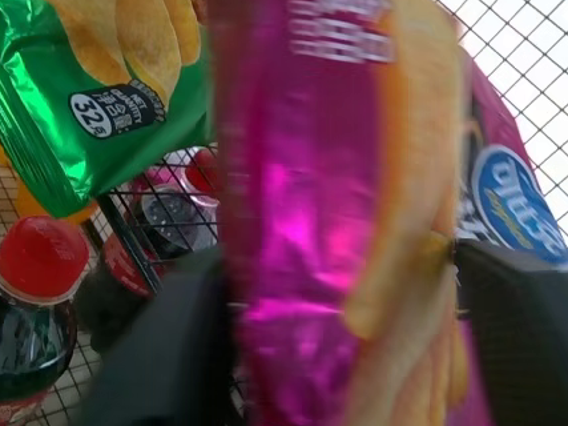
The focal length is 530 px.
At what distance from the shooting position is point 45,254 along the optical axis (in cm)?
20.0

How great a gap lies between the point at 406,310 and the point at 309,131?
35mm

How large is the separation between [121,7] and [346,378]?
12.8cm

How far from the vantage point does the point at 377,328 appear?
8.4 centimetres

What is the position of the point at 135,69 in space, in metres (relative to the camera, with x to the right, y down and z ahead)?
(-0.043, -0.041, 0.153)

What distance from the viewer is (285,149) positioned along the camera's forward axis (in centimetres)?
8.4

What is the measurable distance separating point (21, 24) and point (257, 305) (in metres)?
0.107

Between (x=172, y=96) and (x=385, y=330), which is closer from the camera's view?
(x=385, y=330)

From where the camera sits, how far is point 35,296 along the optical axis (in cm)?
19.7

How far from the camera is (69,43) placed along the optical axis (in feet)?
0.469

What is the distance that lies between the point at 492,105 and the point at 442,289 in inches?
2.93

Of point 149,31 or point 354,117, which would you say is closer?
point 354,117

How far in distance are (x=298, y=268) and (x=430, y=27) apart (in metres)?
0.058

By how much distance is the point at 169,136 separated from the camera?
15.9 centimetres

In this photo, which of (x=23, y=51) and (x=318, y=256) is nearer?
(x=318, y=256)

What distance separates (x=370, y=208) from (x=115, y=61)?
9.8 cm

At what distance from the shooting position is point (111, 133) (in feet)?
0.465

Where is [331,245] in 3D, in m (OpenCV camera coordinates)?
(0.007, 0.005, 0.081)

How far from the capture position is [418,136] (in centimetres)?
9.4

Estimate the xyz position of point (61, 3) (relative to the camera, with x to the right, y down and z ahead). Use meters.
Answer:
(-0.060, -0.057, 0.144)

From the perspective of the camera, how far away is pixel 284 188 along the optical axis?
81mm
